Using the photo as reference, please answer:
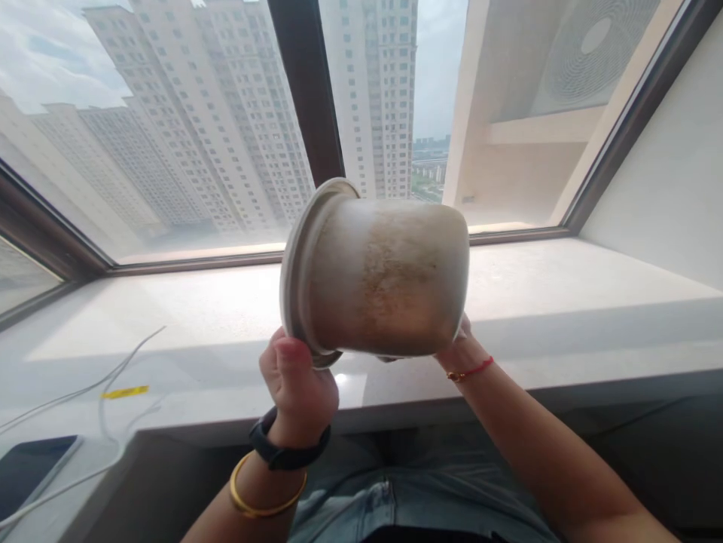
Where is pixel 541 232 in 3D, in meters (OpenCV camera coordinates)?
(0.564, -0.161, 0.716)

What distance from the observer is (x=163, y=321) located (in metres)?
0.522

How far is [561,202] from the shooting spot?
746mm

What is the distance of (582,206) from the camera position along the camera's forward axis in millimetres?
650

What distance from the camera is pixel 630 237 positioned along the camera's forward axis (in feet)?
1.943

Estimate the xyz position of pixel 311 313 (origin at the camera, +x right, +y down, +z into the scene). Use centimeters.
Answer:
(-3.5, 3.8, 16.3)

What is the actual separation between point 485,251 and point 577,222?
1.040ft

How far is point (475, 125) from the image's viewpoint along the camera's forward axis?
44.11 inches

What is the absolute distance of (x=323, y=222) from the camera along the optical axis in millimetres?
168

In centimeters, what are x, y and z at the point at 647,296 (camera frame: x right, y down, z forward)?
(58.6, 6.7, 46.9)

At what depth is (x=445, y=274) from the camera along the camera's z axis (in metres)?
0.146

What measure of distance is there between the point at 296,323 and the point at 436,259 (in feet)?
0.357

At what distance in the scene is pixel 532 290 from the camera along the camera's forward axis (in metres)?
0.494

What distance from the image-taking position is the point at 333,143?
1.628 ft

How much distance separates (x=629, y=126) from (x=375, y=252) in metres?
0.802
